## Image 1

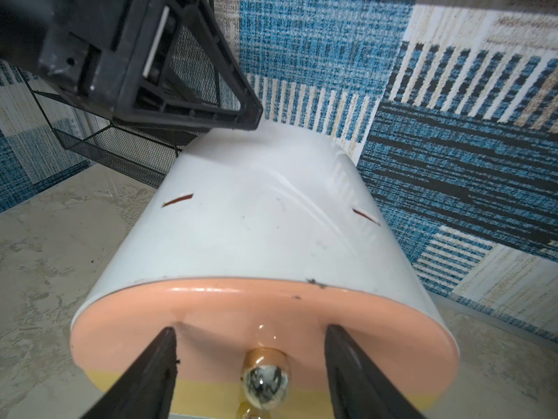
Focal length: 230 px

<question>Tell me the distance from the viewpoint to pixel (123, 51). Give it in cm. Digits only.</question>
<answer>9.6</answer>
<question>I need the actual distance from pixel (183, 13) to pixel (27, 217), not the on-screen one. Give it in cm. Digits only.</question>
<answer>54.8</answer>
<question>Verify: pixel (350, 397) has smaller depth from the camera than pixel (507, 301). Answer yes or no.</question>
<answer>Yes</answer>
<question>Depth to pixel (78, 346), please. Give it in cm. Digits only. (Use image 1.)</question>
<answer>11.1</answer>
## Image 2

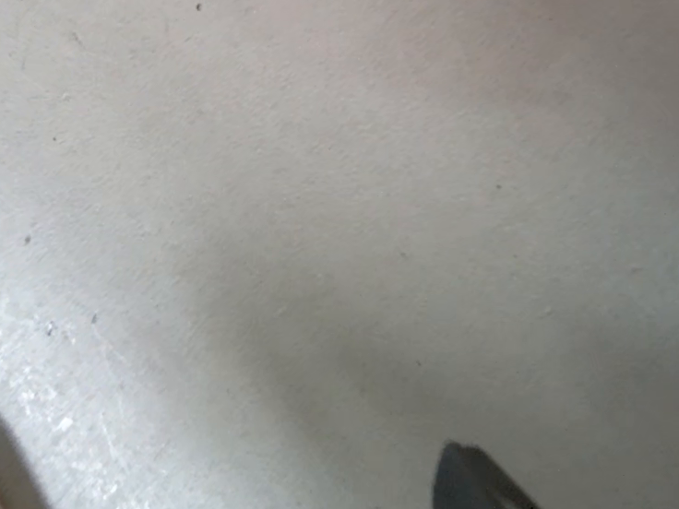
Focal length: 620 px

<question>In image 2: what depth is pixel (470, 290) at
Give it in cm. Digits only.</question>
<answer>18.1</answer>
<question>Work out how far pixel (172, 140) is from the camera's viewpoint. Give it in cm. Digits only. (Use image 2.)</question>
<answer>17.1</answer>
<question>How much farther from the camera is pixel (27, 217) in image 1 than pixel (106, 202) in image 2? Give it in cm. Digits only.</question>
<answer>23.9</answer>
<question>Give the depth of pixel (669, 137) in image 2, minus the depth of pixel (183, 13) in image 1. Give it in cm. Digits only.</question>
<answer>7.3</answer>
